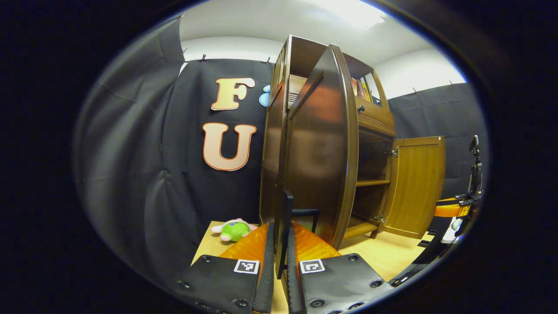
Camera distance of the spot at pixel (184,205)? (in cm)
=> Around 73.7 cm
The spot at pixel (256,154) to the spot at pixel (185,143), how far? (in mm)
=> Around 494 mm
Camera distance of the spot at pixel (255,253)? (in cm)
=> Around 8.0 cm
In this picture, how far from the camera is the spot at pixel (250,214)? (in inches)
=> Around 33.4 in
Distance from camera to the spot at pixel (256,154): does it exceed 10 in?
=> Yes
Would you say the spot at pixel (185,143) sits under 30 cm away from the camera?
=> No
